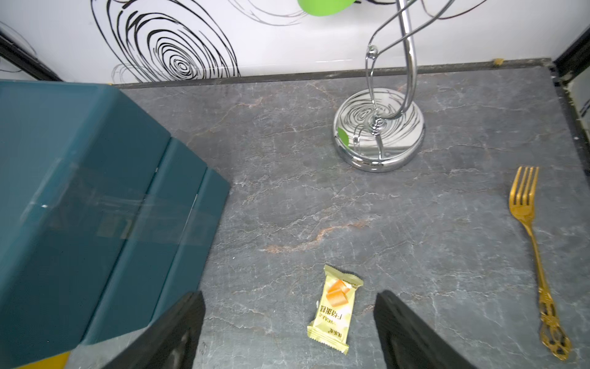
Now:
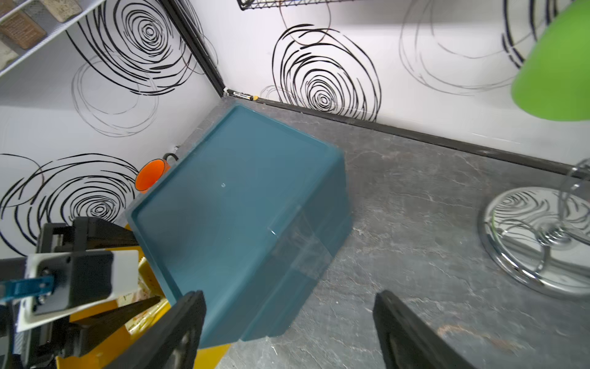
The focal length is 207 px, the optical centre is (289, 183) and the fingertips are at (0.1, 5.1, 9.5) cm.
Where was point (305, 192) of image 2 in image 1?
[82, 146]
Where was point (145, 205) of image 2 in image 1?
out of view
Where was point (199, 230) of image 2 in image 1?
out of view
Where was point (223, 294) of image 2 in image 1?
out of view
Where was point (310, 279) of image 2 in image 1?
[191, 247]
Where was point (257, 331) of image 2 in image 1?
[118, 326]
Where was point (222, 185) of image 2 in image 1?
out of view
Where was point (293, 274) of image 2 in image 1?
[142, 246]
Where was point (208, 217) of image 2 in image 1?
out of view
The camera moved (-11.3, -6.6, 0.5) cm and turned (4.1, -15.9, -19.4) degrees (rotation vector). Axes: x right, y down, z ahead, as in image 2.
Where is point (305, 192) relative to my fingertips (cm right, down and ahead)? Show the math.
In image 1: (82, 146)
Lens distortion: small
With the camera's turn undone = (82, 146) rotated by (-4.1, 15.9, 19.4) degrees = (191, 121)
Shift in x = 191 - 305 = -114 px
Pixels from centre = 191 - 289 = -98 px
Depth = (focal length * move right - pixels from centre * move ahead) / shift = (207 * (-11.3) - (-98) * 0.5) / (-114) = (-2339.1 - (-49)) / (-114) = -2290.1 / (-114) = 20.1 cm
Right of the camera = (x - centre x) * depth / focal length = (305 - 289) * 20.1 / 207 = 1.6 cm
Down from the camera = (y - centre y) * depth / focal length = (192 - 183) * 20.1 / 207 = 0.9 cm
Offset = (right, down, depth) - fingertips = (1.6, 0.9, 20.1) - (0.1, 5.1, 9.5) = (1.5, -4.2, 10.6) cm
Between the fingers? no
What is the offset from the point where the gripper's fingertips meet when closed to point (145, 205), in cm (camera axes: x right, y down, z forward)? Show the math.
In image 1: out of view, so can't triangulate
Estimated depth ≈ 25.5 cm
Right of the camera ≈ -17.7 cm
Down from the camera ≈ 2.5 cm
Offset = (right, down, depth) - fingertips = (-17.7, 2.5, 25.5) - (0.1, 5.1, 9.5) = (-17.8, -2.6, 16.0) cm
Between the fingers? no
